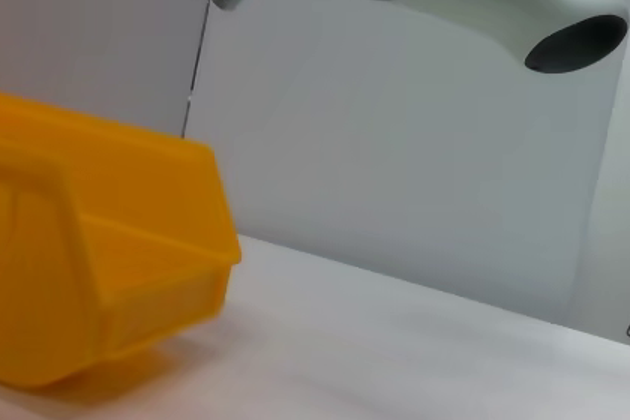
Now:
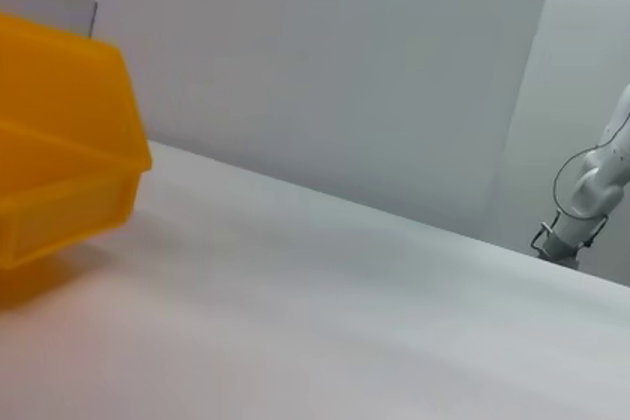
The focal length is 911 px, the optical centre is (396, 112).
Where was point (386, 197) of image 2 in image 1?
[469, 284]
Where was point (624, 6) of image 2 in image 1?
out of view
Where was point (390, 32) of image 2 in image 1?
[467, 120]
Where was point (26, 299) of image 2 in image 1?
[127, 389]
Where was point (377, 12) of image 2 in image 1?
[453, 102]
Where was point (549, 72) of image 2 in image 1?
out of view
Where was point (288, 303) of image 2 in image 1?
[375, 392]
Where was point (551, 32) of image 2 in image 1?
out of view
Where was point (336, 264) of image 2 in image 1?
[421, 352]
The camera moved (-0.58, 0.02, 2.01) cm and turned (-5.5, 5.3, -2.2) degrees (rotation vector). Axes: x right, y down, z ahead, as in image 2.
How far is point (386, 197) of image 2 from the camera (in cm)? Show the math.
In image 1: (469, 284)
Lens distortion: small
Without the rotation = (469, 284) rotated by (5.5, -5.3, 2.2) degrees = (379, 195)
Parallax in x = 379 - 386 = -7 px, too small to triangulate
Depth ≈ 81.6 cm
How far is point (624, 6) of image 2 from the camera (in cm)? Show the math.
In image 1: out of view, so can't triangulate
Depth ≈ 233.9 cm
